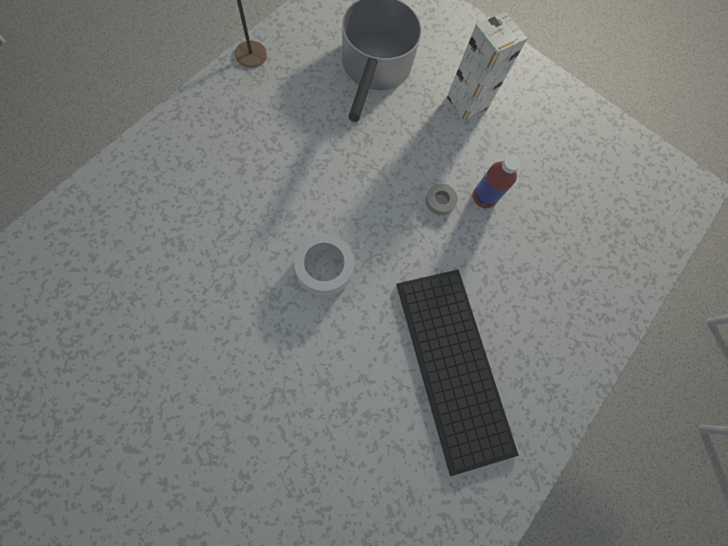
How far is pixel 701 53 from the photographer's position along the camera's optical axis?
73.84 inches

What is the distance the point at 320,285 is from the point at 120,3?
169.6 cm

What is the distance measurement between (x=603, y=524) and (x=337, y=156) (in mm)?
1366

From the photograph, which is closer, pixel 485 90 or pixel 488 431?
pixel 488 431

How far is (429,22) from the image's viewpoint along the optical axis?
102.4 cm

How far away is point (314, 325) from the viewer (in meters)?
0.80

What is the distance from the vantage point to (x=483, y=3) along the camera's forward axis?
1849 millimetres

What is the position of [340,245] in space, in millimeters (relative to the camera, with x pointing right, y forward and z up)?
(-44, 796, 53)

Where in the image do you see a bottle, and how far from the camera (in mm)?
[496,182], 802 mm

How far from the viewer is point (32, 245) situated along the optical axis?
79.5 centimetres

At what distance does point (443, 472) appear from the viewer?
745mm

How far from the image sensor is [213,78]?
929 millimetres

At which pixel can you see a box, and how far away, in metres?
(485, 65), 0.806 metres

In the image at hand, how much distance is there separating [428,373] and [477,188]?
39.2 centimetres

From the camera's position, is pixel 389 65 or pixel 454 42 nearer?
pixel 389 65

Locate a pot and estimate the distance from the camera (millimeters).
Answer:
(379,39), 992 millimeters

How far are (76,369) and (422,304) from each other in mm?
634

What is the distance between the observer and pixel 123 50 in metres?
1.63

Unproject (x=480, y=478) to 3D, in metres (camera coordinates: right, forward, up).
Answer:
(0.207, 0.748, -0.366)

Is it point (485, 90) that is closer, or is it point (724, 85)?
point (485, 90)
